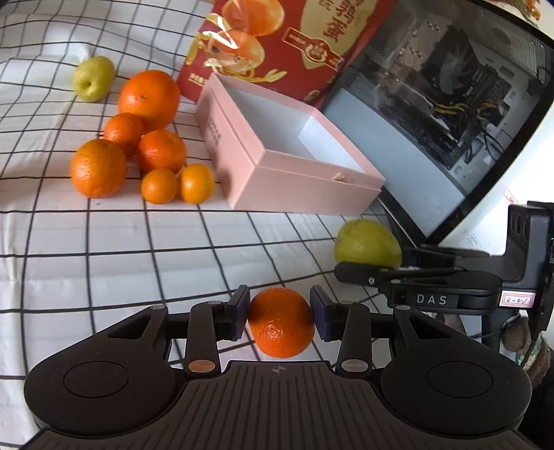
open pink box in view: Yes
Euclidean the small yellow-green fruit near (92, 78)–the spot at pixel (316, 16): 322 millimeters
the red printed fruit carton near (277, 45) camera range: 313 millimeters
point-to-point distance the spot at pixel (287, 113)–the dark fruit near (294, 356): Not in the image
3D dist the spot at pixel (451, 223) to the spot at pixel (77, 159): 404 millimeters
